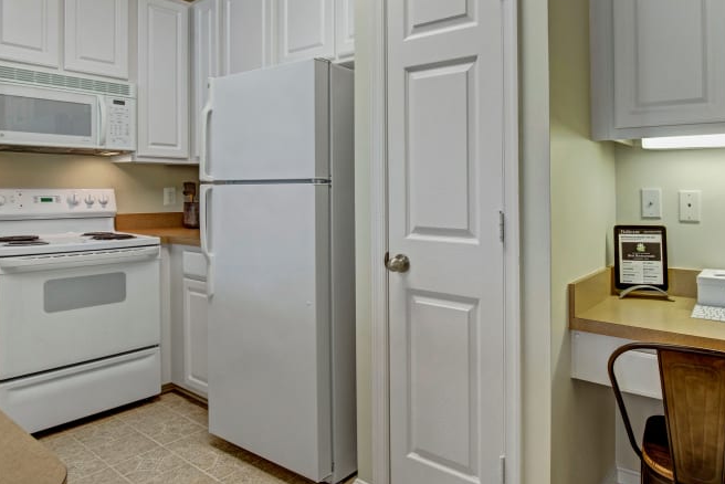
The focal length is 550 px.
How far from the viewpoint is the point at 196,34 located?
353cm

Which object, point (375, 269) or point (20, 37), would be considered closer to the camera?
point (375, 269)

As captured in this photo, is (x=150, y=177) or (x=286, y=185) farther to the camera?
(x=150, y=177)

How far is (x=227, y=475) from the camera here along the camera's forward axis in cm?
247

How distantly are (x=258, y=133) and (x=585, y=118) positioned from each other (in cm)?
133

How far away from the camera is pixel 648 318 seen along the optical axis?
1.69 meters

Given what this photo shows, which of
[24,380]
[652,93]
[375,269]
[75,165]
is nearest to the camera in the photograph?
[652,93]

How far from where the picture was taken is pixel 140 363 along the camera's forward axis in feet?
10.5

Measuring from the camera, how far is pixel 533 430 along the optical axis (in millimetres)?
1714

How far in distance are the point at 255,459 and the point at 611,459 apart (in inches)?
59.6

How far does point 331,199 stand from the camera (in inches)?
88.5

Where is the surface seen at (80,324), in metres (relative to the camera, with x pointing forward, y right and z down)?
(2.97, -1.41, 0.40)

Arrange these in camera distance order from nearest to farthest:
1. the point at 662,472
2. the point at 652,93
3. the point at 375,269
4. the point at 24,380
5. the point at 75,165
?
the point at 662,472, the point at 652,93, the point at 375,269, the point at 24,380, the point at 75,165

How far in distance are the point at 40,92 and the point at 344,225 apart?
1882mm

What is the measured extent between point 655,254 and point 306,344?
4.50 ft

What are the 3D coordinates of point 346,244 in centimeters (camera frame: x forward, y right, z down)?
(232, -6, 1)

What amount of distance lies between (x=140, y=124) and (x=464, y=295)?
2458 millimetres

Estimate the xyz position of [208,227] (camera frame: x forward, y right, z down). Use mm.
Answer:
(2693, -721, -79)

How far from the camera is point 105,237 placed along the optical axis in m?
3.27

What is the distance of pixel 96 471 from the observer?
254 cm

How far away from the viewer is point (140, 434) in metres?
2.88

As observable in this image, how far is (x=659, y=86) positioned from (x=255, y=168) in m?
1.60
